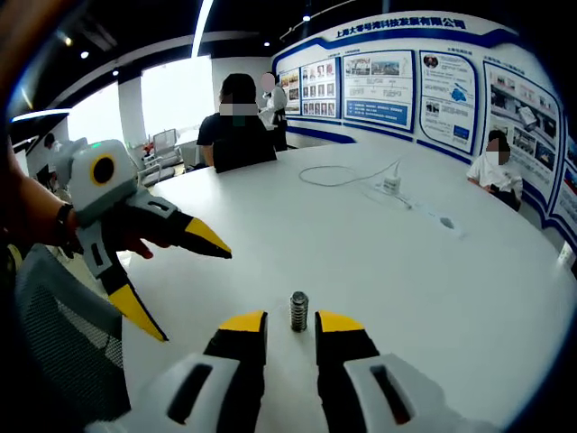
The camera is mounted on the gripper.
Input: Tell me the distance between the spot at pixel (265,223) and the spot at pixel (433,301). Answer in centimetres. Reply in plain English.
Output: The direct distance between the spot at pixel (265,223) and the spot at pixel (433,301) works out to 29.0 centimetres.
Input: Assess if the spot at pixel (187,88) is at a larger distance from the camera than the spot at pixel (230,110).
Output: yes
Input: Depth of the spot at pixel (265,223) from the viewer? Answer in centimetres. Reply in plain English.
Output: Looking through the camera, the spot at pixel (265,223) is about 33.0 centimetres away.
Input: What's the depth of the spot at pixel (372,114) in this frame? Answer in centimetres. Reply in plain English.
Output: The distance between the lens and the spot at pixel (372,114) is 206.8 centimetres.
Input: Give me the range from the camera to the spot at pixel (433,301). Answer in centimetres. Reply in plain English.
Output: The spot at pixel (433,301) lies at roughly 17.4 centimetres from the camera.
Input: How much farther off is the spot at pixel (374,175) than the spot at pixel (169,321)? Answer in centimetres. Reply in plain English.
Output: Relative to the spot at pixel (169,321), the spot at pixel (374,175) is further back by 36.3 centimetres.
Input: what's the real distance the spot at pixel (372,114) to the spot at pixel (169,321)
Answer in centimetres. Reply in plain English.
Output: The vector from the spot at pixel (372,114) to the spot at pixel (169,321) has a length of 274.7 centimetres.
